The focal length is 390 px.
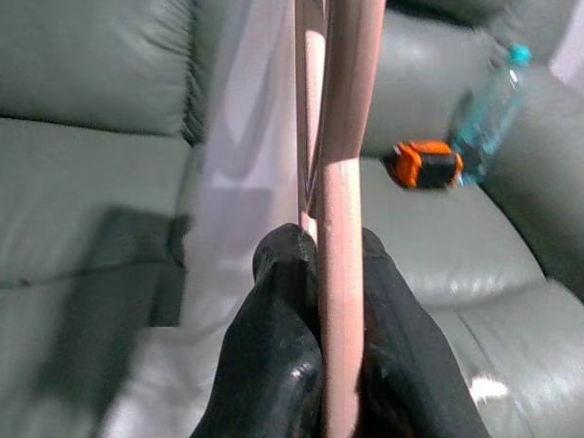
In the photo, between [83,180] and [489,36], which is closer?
[83,180]

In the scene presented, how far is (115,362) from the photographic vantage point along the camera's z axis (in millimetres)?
375

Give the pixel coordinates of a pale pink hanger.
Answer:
(344, 162)

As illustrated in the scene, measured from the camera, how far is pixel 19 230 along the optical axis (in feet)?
1.503

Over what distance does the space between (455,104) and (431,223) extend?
24.9 cm

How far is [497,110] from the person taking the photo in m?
0.692

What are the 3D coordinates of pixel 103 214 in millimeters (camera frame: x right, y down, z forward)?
(-245, -6, 504)

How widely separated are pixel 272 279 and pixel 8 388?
1.301ft

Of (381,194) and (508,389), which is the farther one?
(381,194)

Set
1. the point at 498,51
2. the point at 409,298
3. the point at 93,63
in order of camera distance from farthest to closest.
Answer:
the point at 498,51
the point at 93,63
the point at 409,298

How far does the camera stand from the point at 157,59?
621mm

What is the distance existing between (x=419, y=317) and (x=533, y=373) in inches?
20.49

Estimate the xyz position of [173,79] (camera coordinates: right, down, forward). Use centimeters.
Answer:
(-19.7, -23.2, 64.1)

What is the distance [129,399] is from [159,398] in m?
0.026

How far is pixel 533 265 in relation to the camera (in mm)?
621

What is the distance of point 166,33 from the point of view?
616mm

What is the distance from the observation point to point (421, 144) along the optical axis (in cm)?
71.2

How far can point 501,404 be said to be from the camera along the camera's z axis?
1.459ft
